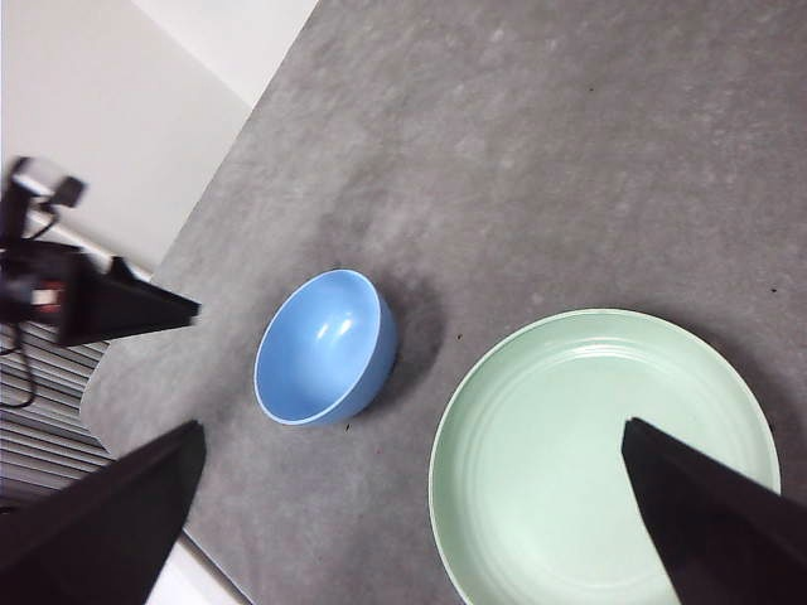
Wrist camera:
- The plate @ [603, 460]: how far above or below the gripper axis, as the wrist camera sees it (cm)?
- down: 13.9 cm
- Relative to the gripper, how far over to the left or right is the plate @ [603, 460] (cm)?
- right: 11.2 cm
- Estimate how far the bowl @ [323, 348] sits to the left or right of the gripper tips. (in cm)
- left: 8.2 cm
